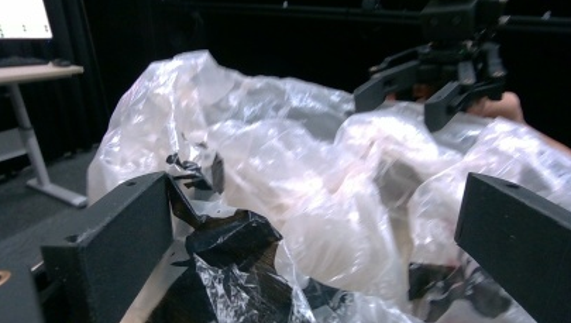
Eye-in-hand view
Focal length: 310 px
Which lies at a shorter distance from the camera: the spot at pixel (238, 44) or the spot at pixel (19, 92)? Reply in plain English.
When the spot at pixel (238, 44) and the spot at pixel (19, 92) are compared by distance to the camera, the closer is the spot at pixel (238, 44).
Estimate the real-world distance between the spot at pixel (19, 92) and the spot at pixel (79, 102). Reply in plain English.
The spot at pixel (19, 92) and the spot at pixel (79, 102) sit about 0.61 metres from each other.
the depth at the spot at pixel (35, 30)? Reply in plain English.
The range from the camera to the spot at pixel (35, 30) is 1.66 metres.
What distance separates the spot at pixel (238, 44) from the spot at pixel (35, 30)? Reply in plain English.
The direct distance between the spot at pixel (238, 44) and the spot at pixel (35, 30) works out to 1.19 metres.
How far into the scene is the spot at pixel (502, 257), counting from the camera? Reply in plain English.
The camera sees the spot at pixel (502, 257) at a depth of 0.08 metres.
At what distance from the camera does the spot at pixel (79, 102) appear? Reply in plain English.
The camera's distance to the spot at pixel (79, 102) comes out to 2.25 metres.
